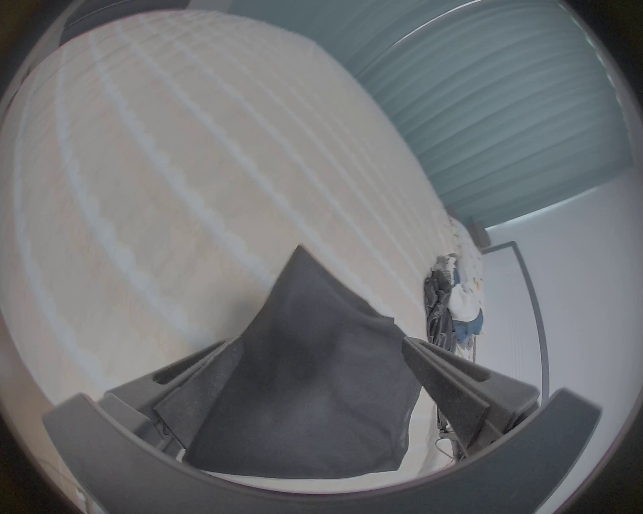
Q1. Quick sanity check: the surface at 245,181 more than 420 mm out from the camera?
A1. nope

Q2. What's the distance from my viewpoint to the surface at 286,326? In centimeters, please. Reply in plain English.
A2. In this image, the depth of the surface at 286,326 is roughly 14.3 cm.

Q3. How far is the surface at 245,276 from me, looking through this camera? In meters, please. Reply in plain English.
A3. The surface at 245,276 has a depth from the camera of 0.148 m.

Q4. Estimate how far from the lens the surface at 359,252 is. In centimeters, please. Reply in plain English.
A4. Measured from the camera, the surface at 359,252 is 26.1 cm away.

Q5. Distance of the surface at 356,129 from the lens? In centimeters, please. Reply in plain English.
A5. From where the picture was taken, the surface at 356,129 is about 40.7 cm away.

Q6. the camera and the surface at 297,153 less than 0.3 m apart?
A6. yep

